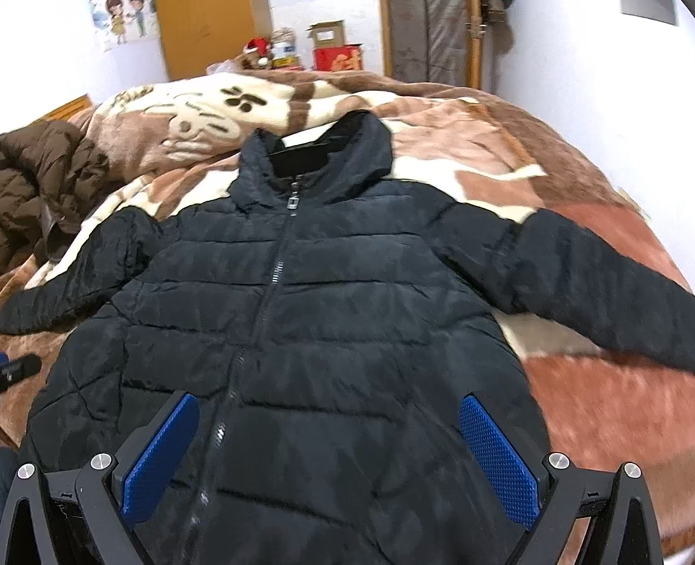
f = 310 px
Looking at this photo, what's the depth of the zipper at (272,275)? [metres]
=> 0.353 m
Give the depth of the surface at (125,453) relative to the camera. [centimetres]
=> 6.2 cm
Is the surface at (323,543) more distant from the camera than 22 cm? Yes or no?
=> no
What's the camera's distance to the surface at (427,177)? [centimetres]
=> 54.0 cm
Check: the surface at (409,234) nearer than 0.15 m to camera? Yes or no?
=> no
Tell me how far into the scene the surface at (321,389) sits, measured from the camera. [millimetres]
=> 231 mm
